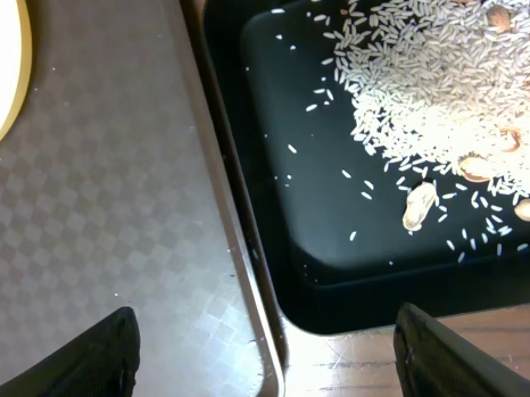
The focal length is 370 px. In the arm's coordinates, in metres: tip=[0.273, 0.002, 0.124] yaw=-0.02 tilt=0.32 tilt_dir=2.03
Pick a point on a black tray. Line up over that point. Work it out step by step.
Black tray: pixel (345, 280)
Where the gripper would land: (293, 229)
Gap right in the image ≈ 0.033 m
Gap up in the image ≈ -0.030 m
Image right, in the arm's axes = (cos(yaw), sin(yaw)) = (cos(-0.02), sin(-0.02)) = (1.000, -0.020)
Image up, in the arm's axes = (-sin(yaw), cos(yaw)) = (0.020, 1.000)
Move = gap right × image right + gap up × image up = 0.033 × (1.000, -0.020) + (-0.030) × (0.020, 1.000) = (0.032, -0.031) m
New position = tip + move = (0.273, 0.002) + (0.032, -0.031) = (0.305, -0.029) m
Length of the move = √(0.032² + (-0.031)²) = 0.045 m
Lined up before moving (within 0.02 m)? 0.045 ≥ 0.02, so no
